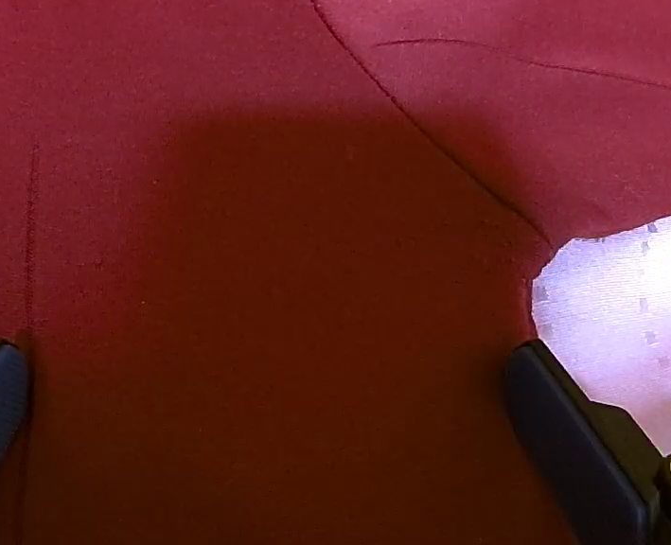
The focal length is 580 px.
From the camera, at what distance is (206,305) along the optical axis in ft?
0.363

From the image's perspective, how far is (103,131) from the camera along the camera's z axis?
4.88 inches

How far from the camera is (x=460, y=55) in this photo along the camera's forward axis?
15.0cm

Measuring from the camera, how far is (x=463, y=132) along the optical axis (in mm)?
139

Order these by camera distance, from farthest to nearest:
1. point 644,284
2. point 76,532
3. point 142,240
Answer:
point 644,284, point 142,240, point 76,532

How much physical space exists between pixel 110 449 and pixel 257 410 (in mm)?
28

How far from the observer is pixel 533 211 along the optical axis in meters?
0.133

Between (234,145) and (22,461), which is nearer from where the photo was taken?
(22,461)

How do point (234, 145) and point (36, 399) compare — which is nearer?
point (36, 399)

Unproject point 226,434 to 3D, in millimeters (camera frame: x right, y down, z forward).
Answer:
(-19, 30, 101)

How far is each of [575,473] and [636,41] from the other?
0.425 ft

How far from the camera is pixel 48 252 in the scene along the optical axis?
109mm

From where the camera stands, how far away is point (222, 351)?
10.7 cm

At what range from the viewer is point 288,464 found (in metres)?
0.101

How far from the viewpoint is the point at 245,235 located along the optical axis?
11.8 cm

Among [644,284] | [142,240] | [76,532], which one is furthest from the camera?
[644,284]

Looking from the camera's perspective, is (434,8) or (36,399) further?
(434,8)

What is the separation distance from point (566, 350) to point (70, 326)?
0.351 ft

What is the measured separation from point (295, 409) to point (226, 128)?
0.066 m

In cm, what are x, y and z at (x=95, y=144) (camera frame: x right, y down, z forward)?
(-5.5, -2.8, 12.2)

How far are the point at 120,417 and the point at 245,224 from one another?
47 mm

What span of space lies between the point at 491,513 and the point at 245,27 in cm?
13.3

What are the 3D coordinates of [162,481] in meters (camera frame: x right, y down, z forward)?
(-0.029, 0.038, 0.096)
